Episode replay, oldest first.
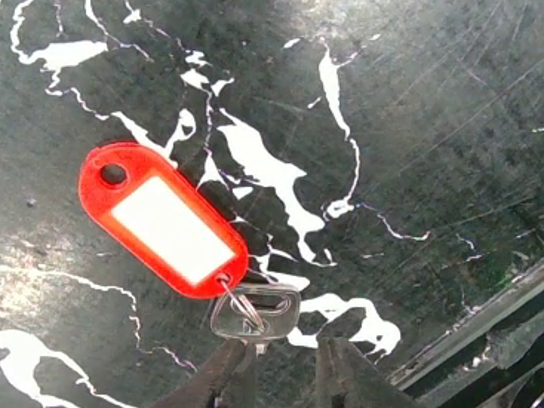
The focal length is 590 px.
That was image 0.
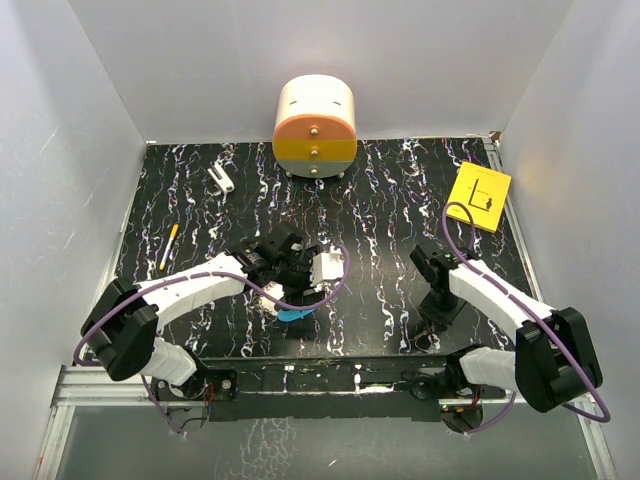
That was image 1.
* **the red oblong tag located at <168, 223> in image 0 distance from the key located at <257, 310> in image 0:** 3.8 cm
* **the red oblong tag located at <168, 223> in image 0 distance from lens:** 14.3 cm
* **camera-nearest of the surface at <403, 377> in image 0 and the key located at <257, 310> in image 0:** the key located at <257, 310> in image 0
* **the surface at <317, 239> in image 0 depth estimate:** 15.5 cm
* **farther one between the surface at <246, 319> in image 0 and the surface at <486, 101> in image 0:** the surface at <246, 319> in image 0
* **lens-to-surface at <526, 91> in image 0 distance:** 14.0 cm
